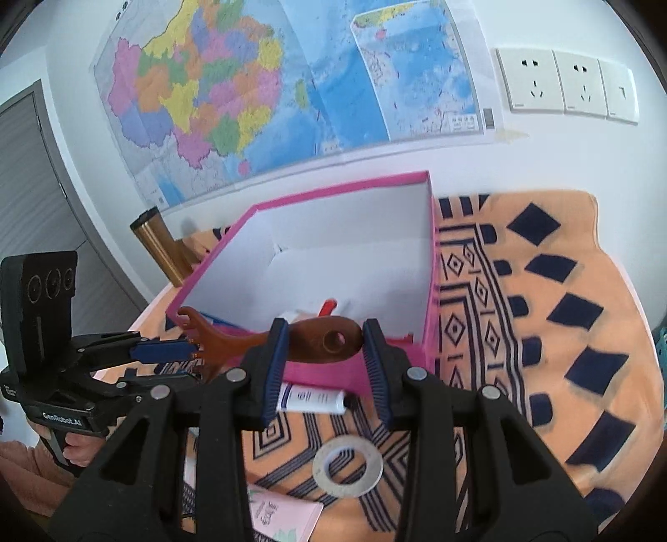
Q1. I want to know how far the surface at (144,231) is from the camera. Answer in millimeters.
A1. ~466mm

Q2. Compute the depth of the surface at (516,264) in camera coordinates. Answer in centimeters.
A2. ~26cm

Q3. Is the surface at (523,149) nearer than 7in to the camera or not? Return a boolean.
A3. false

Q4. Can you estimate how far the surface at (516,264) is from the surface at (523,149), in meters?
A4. ~0.15m

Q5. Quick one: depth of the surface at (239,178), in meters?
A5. ~0.47m

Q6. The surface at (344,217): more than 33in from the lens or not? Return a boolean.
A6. false

